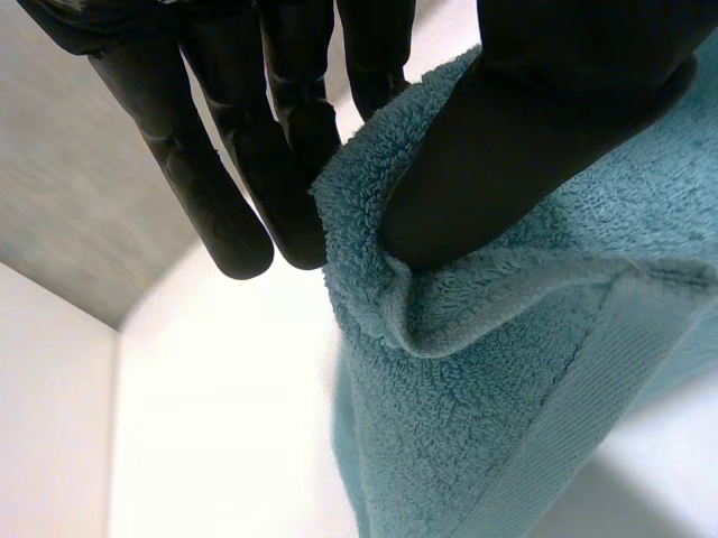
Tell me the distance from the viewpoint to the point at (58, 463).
40.5 centimeters
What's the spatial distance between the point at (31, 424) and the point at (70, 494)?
8.3 centimeters
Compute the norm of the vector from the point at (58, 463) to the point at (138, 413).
8.5 centimeters
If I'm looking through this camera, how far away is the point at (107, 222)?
63.4 centimeters
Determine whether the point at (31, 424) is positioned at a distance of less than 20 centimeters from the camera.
No
